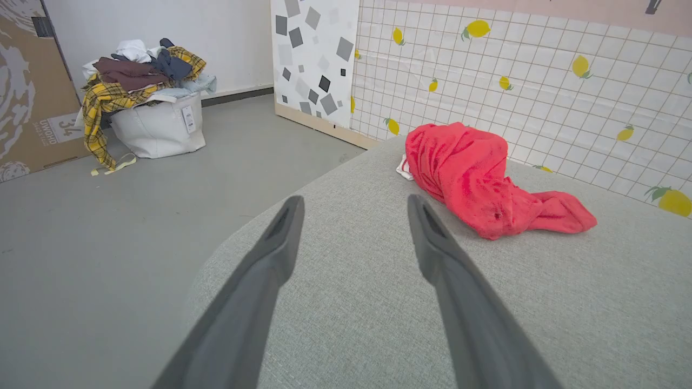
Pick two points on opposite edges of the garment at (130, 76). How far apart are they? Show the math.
Real size ≈ 10.9 cm
Edge pixels: (128, 91), (133, 61)
Size in pixels = sqrt((133 - 128)^2 + (91 - 61)^2) = 30 px
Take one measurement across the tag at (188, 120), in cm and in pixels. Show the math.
Real size ≈ 11.1 cm
Edge pixels: (186, 106), (191, 132)
Size in pixels = sqrt((191 - 186)^2 + (132 - 106)^2) = 26 px
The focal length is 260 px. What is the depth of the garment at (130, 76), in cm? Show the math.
Distance from the camera = focal length * real size / size in pixels = 260 * 10.9 / 30 = 94.5 cm
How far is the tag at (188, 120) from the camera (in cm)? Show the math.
Distance from the camera = focal length * real size / size in pixels = 260 * 11.1 / 26 = 111.0 cm
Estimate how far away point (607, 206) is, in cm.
36.1
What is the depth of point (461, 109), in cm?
96.3
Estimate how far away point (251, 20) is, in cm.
165.6
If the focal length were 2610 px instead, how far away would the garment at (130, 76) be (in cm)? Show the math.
Distance from the camera = focal length * real size / size in pixels = 2610 * 10.9 / 30 = 948.3 cm
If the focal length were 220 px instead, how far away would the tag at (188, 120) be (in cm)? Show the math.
Distance from the camera = focal length * real size / size in pixels = 220 * 11.1 / 26 = 93.9 cm
